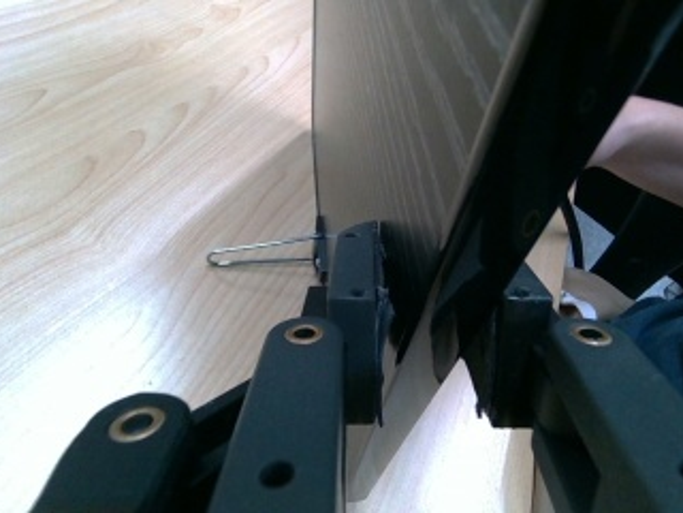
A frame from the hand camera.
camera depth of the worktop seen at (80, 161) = 12 in
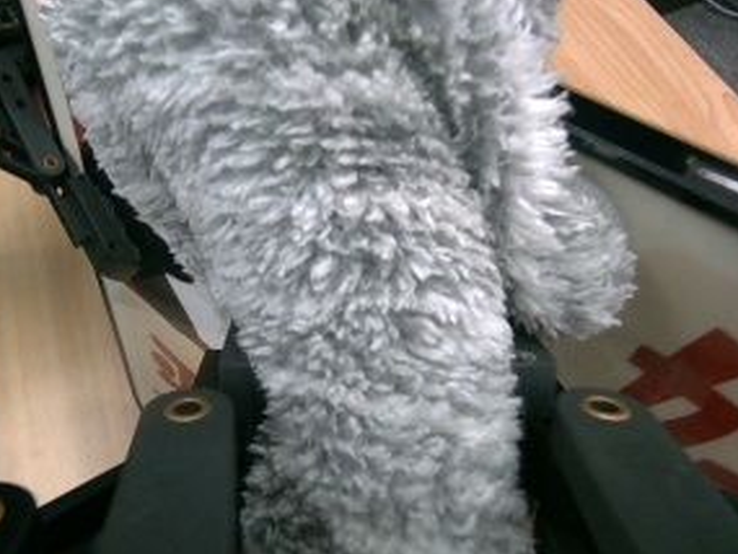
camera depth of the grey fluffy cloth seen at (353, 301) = 3 in
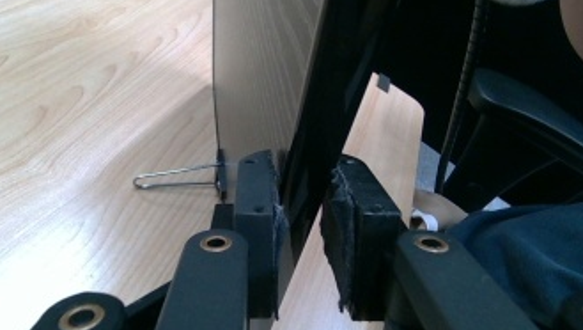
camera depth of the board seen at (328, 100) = 3 in
